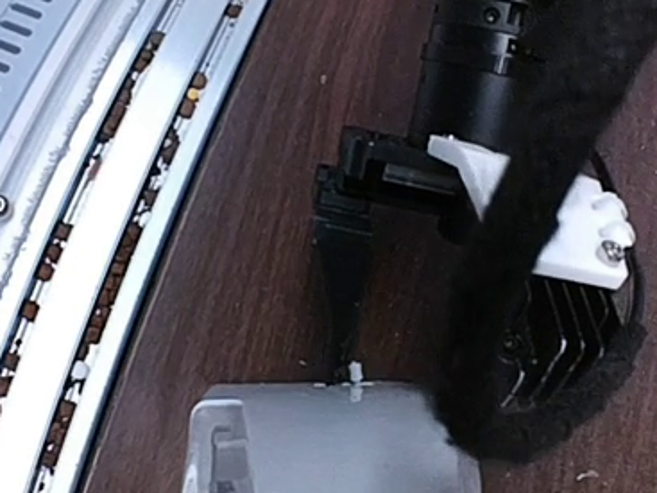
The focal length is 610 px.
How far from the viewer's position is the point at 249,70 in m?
0.297

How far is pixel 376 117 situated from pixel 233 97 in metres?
0.077

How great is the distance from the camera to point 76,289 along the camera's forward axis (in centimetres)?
24.7

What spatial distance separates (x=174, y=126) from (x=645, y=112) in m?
0.333

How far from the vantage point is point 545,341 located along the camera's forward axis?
0.132m

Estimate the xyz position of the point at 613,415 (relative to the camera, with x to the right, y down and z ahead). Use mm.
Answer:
(172, 103, 331)

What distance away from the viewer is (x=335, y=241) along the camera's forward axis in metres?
0.201

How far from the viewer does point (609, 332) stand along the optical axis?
0.131 m

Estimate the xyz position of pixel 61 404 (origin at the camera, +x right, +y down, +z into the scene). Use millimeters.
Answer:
(-112, 68, 235)

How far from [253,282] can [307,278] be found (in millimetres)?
26

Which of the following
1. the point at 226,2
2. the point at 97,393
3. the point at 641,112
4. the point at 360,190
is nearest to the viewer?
the point at 360,190

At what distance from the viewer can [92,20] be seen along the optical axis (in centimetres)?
27.1

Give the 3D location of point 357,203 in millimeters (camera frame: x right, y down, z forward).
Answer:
(10, -15, 206)

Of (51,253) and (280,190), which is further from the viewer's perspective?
(280,190)

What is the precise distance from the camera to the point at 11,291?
9.27 inches

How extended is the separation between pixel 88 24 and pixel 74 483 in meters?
0.214

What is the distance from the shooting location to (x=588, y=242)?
5.55 inches

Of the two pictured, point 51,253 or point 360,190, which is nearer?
point 360,190

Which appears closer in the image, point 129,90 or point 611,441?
point 129,90

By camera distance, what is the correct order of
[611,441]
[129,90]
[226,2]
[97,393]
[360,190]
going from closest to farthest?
[360,190]
[97,393]
[129,90]
[226,2]
[611,441]

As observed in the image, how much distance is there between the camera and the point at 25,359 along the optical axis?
0.766 feet

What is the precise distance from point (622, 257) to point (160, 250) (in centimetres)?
19.3

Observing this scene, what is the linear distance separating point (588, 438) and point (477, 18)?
0.827ft
